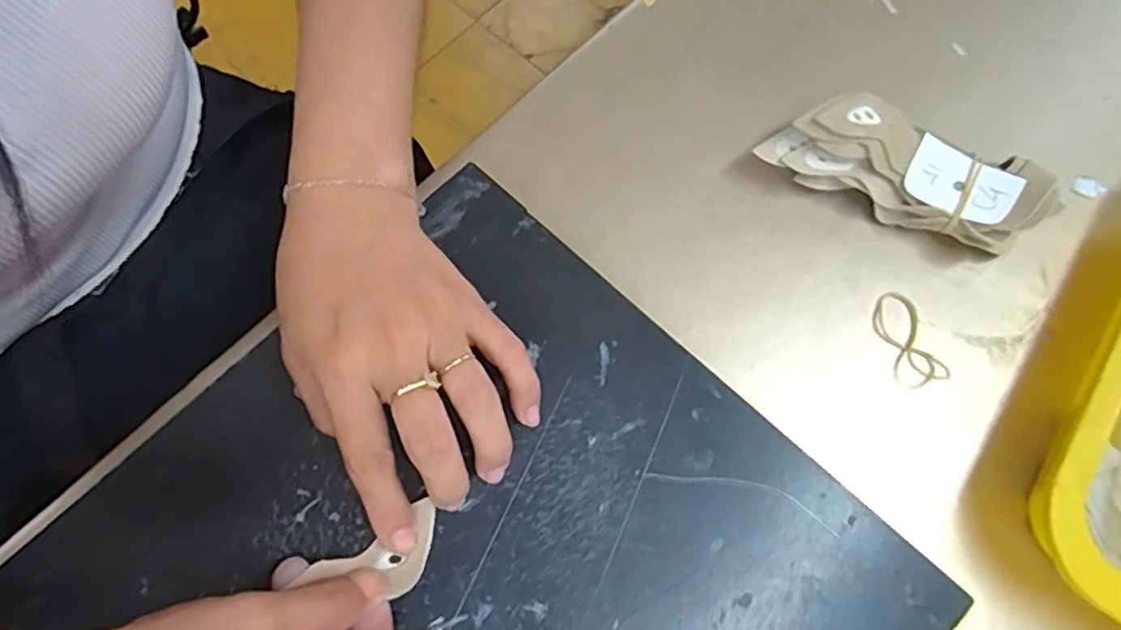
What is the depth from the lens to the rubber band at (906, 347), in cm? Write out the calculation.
Opposite edges: (880, 295), (928, 384)
Physical size parallel to the image plane ≈ 5.1 cm
Size in the image = sqrt((928 - 880)^2 + (384 - 295)^2) = 101 px
Focal length ≈ 640 px
Distance from the camera = focal length * physical size / size in the image = 640 * 5.1 / 101 = 32.3 cm
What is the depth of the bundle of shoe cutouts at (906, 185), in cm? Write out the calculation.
Opposite edges: (790, 122), (1036, 225)
Physical size parallel to the image plane ≈ 14.0 cm
Size in the image = sqrt((1036 - 790)^2 + (225 - 122)^2) = 267 px
Distance from the camera = focal length * physical size / size in the image = 640 * 14.0 / 267 = 33.6 cm
